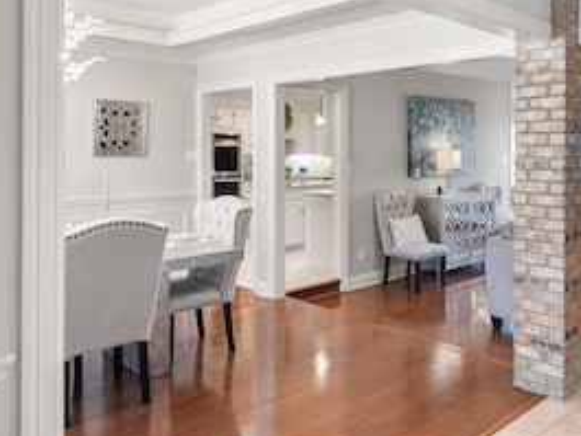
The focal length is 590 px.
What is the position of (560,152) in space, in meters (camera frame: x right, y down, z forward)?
(1.47, -0.37, 3.12)

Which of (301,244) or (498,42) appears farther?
(301,244)

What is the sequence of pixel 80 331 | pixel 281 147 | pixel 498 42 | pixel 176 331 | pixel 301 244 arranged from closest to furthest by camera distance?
pixel 80 331
pixel 498 42
pixel 176 331
pixel 281 147
pixel 301 244

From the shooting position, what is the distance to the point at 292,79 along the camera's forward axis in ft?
17.3

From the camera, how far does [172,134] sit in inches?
238

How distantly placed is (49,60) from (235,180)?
254 inches

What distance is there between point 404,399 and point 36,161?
2699 mm

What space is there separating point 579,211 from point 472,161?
14.2 ft

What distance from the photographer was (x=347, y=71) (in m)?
4.77

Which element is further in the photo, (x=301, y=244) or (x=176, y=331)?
(x=301, y=244)

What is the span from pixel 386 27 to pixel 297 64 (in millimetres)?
1024

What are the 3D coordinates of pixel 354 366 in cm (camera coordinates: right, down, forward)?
(43, 95, 394)

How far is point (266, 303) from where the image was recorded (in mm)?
5532

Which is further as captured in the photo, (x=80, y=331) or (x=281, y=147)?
(x=281, y=147)

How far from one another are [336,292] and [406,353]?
1936mm

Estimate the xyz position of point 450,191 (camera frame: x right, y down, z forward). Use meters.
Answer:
(1.98, -0.35, 7.13)

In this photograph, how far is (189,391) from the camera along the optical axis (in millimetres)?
3606

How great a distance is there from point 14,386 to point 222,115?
22.3 ft

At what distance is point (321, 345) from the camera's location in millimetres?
4386

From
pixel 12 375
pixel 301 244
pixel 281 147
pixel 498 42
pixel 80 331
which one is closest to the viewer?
pixel 12 375

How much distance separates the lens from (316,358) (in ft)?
13.5

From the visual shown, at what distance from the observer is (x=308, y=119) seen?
826 centimetres

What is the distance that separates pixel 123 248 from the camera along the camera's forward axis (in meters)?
3.07
